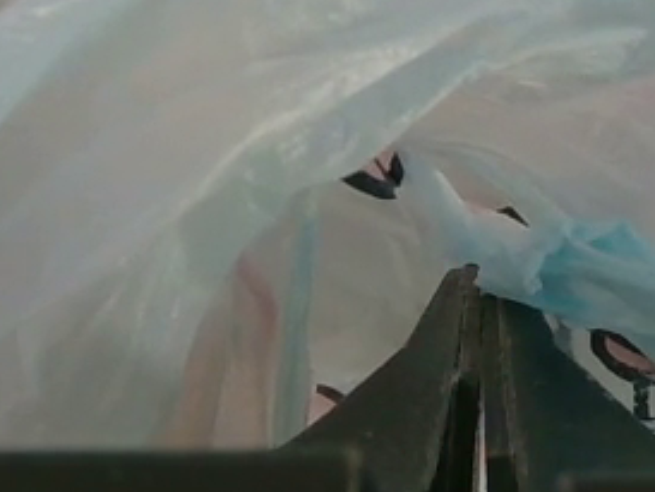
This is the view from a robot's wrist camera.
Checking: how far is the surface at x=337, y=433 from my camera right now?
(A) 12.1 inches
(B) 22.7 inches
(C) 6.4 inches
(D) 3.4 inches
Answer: (D)
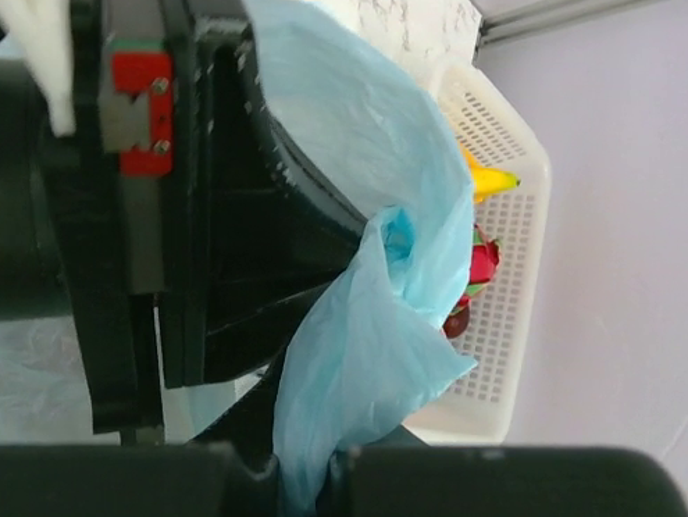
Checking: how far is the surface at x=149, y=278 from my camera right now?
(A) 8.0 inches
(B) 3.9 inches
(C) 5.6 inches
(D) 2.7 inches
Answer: (B)
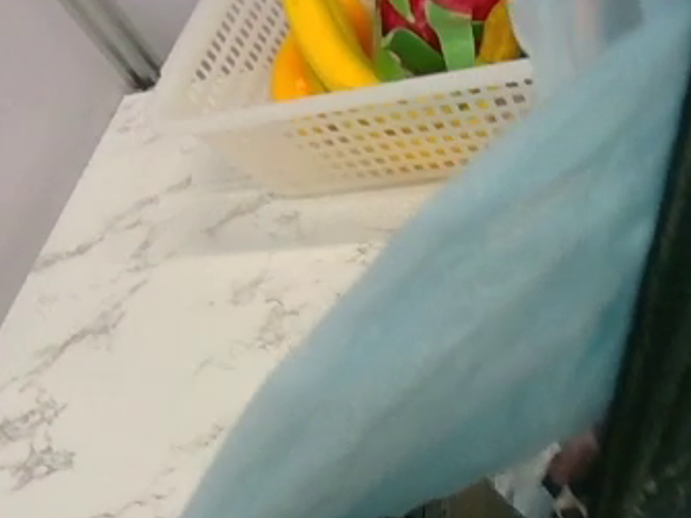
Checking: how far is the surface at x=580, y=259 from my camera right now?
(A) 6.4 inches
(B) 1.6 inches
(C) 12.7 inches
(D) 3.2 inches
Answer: (D)
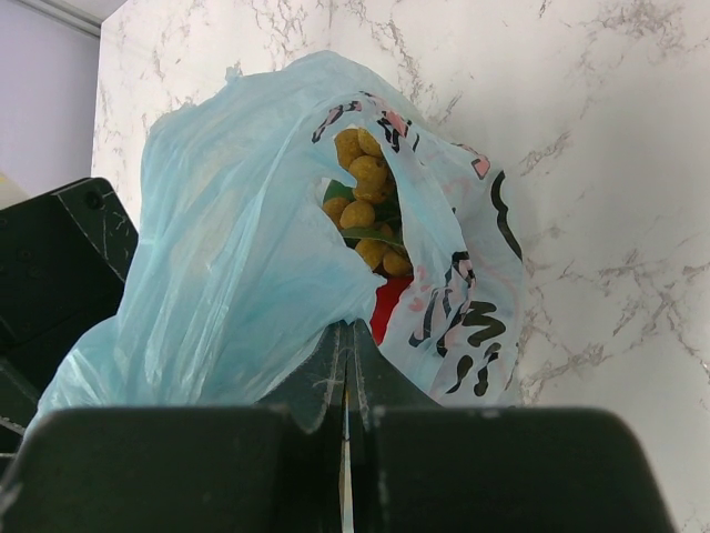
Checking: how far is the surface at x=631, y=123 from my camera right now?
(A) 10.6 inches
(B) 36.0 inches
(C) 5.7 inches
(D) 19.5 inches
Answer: (A)
